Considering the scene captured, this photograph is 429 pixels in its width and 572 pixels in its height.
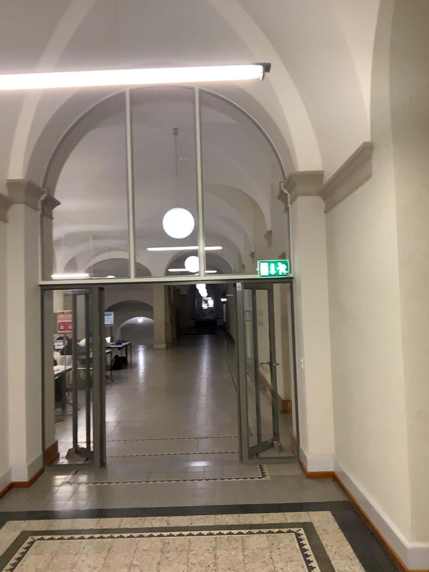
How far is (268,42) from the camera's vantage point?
4582 millimetres

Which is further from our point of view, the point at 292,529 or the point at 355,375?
the point at 355,375

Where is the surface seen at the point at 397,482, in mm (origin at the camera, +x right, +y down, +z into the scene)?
(1257, 1385, 3236)

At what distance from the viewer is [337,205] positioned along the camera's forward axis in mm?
4832

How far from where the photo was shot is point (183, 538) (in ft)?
12.1

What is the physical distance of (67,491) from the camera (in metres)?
4.62

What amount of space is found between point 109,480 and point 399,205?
12.6ft

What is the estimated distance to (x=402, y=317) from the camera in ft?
10.1

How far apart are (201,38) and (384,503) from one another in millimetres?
4442

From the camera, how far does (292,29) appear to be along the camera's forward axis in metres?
4.14

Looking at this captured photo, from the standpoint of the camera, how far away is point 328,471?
4.87 m

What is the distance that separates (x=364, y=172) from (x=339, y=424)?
2599mm

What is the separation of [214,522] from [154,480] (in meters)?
1.08

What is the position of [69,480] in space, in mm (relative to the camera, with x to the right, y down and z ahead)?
(-1487, 2068, 4887)

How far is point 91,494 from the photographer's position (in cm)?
456

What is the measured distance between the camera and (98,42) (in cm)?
474

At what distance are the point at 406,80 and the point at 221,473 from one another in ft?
13.1

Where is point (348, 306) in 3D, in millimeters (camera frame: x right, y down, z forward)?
(1272, 248, 4469)

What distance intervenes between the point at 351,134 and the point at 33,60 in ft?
10.5
